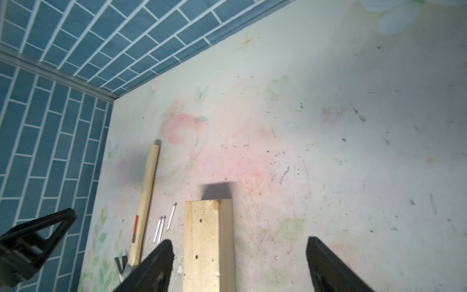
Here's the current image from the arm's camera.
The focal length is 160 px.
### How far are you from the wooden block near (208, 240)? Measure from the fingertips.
The wooden block near (208, 240) lies roughly 19.3 centimetres from the fingertips.

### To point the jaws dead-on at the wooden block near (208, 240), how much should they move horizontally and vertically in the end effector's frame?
The in-plane displacement from the gripper axis to the wooden block near (208, 240) amounts to 4.6 centimetres to the left and 14.9 centimetres down.

